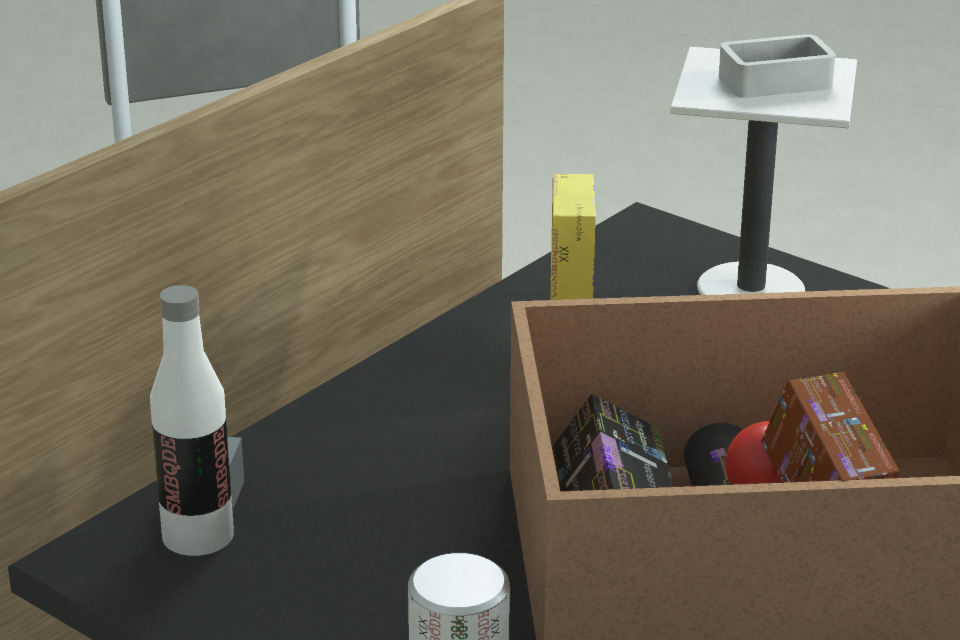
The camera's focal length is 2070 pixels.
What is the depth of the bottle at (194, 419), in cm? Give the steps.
Real span ≈ 5.8 cm
Opposite edges: (152, 423), (225, 417)
Apparent span = √((225 - 152)² + (423 - 417)²) = 73 px
Distance = focal length × real span / apparent span = 2070 × 5.8 / 73 = 164.5 cm
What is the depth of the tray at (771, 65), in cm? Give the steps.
Real span ≈ 10.9 cm
Opposite edges: (719, 71), (834, 60)
Apparent span = √((834 - 719)² + (71 - 60)²) = 116 px
Distance = focal length × real span / apparent span = 2070 × 10.9 / 116 = 194.5 cm
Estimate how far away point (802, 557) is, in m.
1.53
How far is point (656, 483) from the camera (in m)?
1.70
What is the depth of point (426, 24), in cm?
224.4
